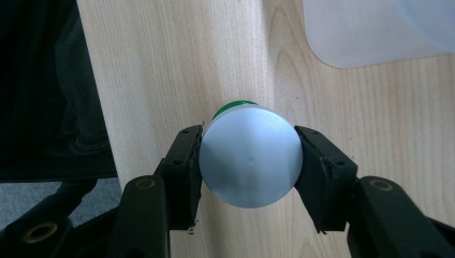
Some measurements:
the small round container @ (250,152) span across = 40 millimetres
